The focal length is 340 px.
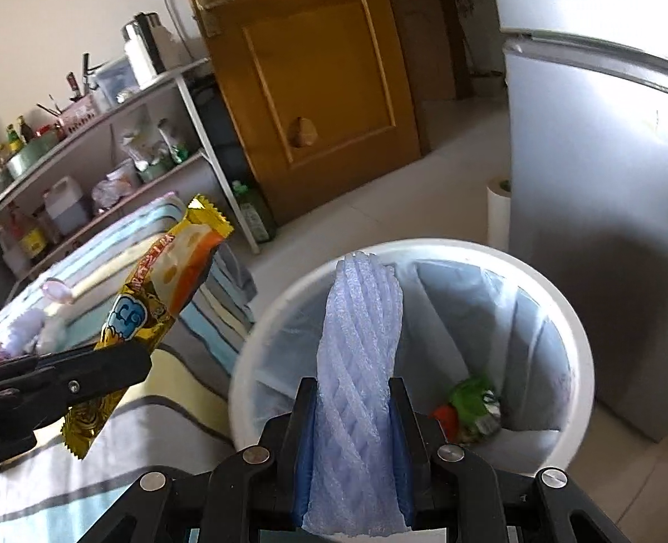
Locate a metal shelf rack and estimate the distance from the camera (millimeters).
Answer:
(103, 121), 833 millimeters

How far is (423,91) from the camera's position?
2.343m

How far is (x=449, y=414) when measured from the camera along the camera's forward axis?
305mm

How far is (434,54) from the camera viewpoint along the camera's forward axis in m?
2.192

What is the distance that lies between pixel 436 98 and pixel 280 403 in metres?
2.761

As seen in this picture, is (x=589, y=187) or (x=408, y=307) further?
(x=589, y=187)

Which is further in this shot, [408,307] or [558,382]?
[408,307]

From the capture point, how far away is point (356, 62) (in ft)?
3.904

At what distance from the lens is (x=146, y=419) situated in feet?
0.553

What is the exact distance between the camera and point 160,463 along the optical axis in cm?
14.6

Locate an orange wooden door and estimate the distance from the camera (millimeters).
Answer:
(307,63), 1109 millimeters

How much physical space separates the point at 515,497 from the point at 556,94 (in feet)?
1.593

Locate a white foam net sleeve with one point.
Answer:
[362,352]

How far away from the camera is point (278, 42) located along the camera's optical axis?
1.018 meters

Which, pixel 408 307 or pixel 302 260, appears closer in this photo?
pixel 408 307

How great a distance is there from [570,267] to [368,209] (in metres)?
0.915

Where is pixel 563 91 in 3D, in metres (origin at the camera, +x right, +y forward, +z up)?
(0.296, 0.332, 0.249)

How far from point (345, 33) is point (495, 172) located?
854 millimetres

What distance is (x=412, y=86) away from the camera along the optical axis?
136.5 cm

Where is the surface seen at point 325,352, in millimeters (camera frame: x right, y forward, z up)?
(-3, 117, -28)

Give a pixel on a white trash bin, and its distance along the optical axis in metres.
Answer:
(567,319), 0.187 metres
